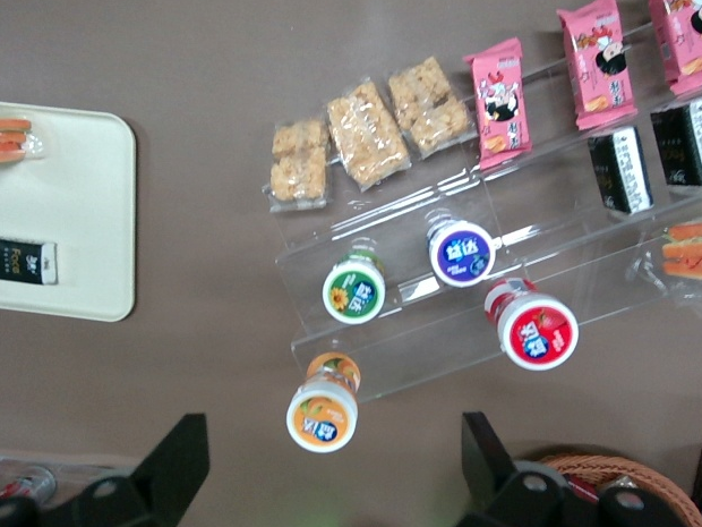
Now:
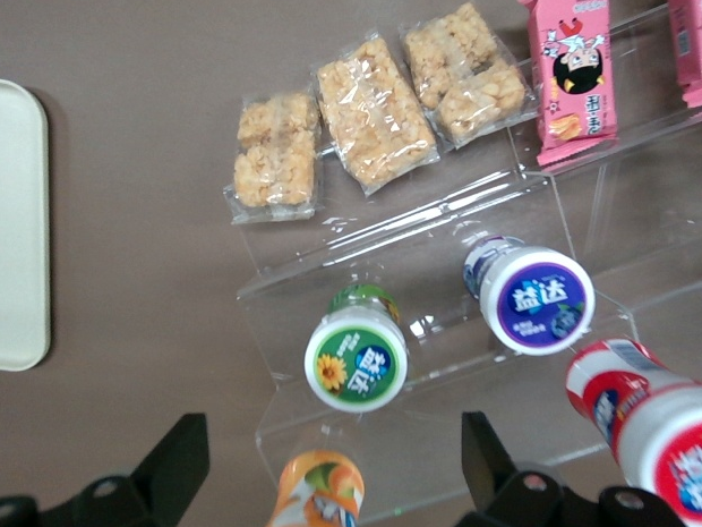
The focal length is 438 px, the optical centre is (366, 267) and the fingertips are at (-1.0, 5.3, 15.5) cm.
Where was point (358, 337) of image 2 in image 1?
[355, 276]
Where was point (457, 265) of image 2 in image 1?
[422, 237]
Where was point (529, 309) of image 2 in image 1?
[456, 258]
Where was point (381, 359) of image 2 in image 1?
[368, 290]
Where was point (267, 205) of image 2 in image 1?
[294, 199]
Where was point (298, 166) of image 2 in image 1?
[315, 171]
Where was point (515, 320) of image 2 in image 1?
[448, 265]
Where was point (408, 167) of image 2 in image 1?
[390, 171]
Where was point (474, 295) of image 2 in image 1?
[429, 253]
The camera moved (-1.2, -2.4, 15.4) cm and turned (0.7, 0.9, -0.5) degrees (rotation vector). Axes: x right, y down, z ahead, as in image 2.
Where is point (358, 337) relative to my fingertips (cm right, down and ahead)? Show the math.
In image 1: (355, 276)
Lens distortion: small
With the camera's turn undone = (355, 276) rotated by (-0.7, -0.9, 0.5) degrees = (348, 281)
Disparity in y = 281 - 337 = -56 px
Pixels from centre = 281 - 267 = 14 px
Depth = (focal length * move down - pixels from centre * move ahead) / disparity = (438 * (-2.4) - 14 * 15.4) / (-56) = (-1051.2 - 215.6) / (-56) = -1266.8 / (-56) = 22.6 cm
Right of the camera = (x - centre x) * depth / focal length = (358 - 366) * 22.6 / 438 = -0.4 cm
Down from the camera = (y - centre y) * depth / focal length = (337 - 267) * 22.6 / 438 = 3.6 cm
From the fingertips = (right, down, depth) - fingertips = (-0.4, 3.6, 22.6) - (-1.0, 5.3, 15.5) = (0.6, -1.7, 7.1) cm
Between the fingers? no
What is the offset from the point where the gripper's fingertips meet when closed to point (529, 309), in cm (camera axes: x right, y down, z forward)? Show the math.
In image 1: (456, 258)
Lens distortion: small
With the camera's turn undone = (456, 258) rotated by (-0.7, -0.9, 0.5) degrees = (449, 264)
Disparity in x = 449 - 529 = -80 px
Pixels from centre = 449 - 366 = 83 px
Depth = (focal length * move right - pixels from centre * move ahead) / disparity = (438 * (-1.2) - 83 * 15.4) / (-80) = (-525.6 - 1278.2) / (-80) = -1803.8 / (-80) = 22.5 cm
Right of the camera = (x - centre x) * depth / focal length = (529 - 366) * 22.5 / 438 = 8.4 cm
Down from the camera = (y - centre y) * depth / focal length = (309 - 267) * 22.5 / 438 = 2.2 cm
From the fingertips = (right, down, depth) - fingertips = (8.4, 2.2, 22.5) - (-1.0, 5.3, 15.5) = (9.4, -3.1, 7.0) cm
Between the fingers? no
